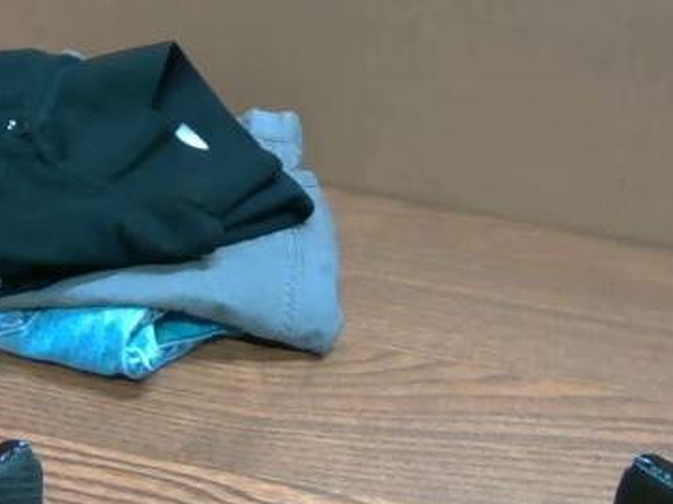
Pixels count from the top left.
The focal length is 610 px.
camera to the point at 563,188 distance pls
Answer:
59.2 cm
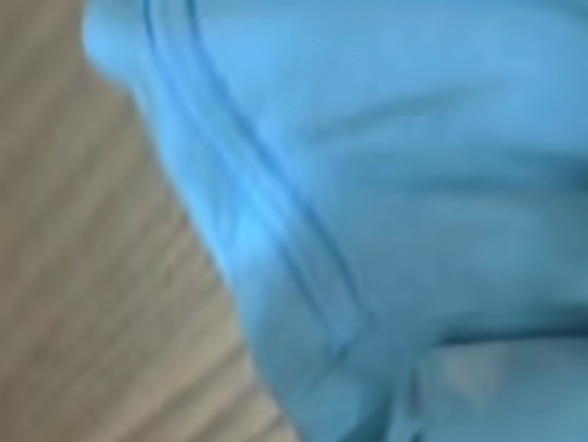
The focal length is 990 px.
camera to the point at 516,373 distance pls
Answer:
17.1 cm
